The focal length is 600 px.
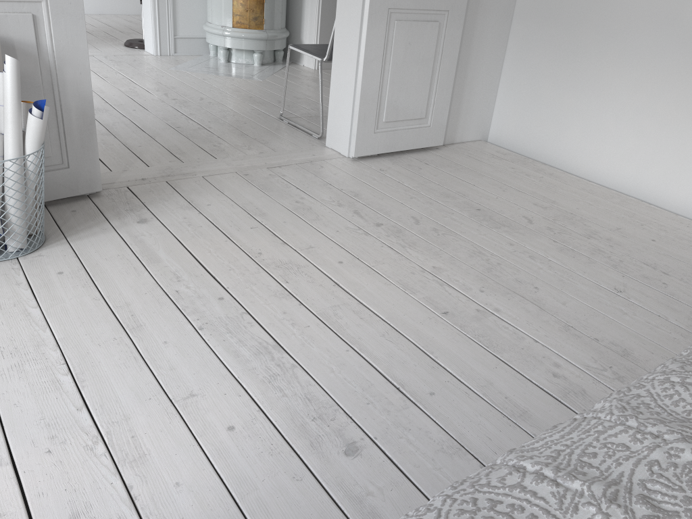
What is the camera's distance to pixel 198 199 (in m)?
2.58

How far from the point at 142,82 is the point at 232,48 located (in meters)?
1.23

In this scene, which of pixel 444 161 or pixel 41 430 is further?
pixel 444 161

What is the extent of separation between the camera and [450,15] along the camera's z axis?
126 inches

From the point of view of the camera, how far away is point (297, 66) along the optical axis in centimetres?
557

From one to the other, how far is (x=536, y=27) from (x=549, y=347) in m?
2.34

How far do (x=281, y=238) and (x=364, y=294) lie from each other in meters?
0.49

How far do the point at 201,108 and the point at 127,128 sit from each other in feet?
2.10

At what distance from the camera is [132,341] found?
5.47 ft

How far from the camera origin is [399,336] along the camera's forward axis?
1798 mm

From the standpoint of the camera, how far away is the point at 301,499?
4.06ft

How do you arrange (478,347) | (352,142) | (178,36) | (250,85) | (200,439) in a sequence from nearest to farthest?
(200,439), (478,347), (352,142), (250,85), (178,36)

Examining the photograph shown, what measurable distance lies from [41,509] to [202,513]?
31 cm

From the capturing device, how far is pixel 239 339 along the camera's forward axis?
5.60 feet

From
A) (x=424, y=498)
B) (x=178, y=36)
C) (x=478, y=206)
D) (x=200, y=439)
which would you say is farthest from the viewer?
(x=178, y=36)

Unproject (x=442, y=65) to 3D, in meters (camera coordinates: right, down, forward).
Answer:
(0.53, -1.06, 3.31)

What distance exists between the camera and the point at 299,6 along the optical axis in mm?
5495

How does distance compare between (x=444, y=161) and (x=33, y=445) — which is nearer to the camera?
(x=33, y=445)

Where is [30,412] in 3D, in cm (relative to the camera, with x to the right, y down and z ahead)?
(-73, 36, 138)

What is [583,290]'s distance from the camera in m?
2.16

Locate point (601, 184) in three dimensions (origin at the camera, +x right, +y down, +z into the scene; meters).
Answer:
(1.42, -0.40, 3.32)

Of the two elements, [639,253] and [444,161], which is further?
[444,161]

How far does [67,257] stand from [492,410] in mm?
1465
